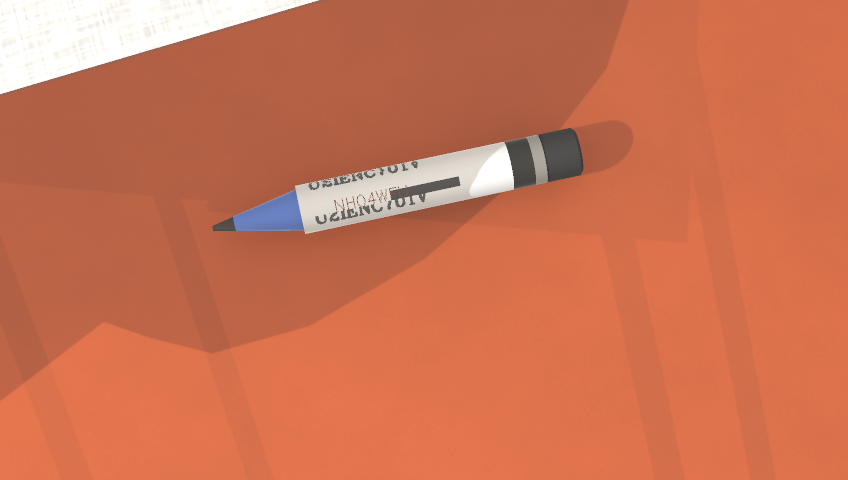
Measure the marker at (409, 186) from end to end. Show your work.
Real size ~ 12.9 cm
Edges: (213, 228), (580, 150)
Size in the image = sqrt((580 - 213)**2 + (228 - 150)**2) = 375 px
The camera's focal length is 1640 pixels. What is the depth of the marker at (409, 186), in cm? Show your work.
Distance from the camera = focal length * real size / size in the image = 1640 * 12.9 / 375 = 56.4 cm
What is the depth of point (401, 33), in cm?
59.4
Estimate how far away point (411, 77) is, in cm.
58.9
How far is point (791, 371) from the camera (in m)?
0.559
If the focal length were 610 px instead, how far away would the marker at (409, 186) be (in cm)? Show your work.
Distance from the camera = focal length * real size / size in the image = 610 * 12.9 / 375 = 21.0 cm
